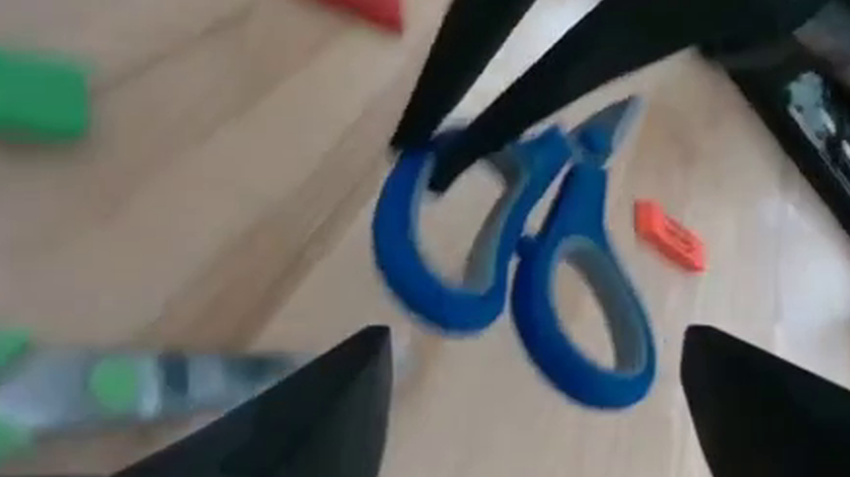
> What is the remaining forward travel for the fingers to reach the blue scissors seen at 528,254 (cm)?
3.8 cm
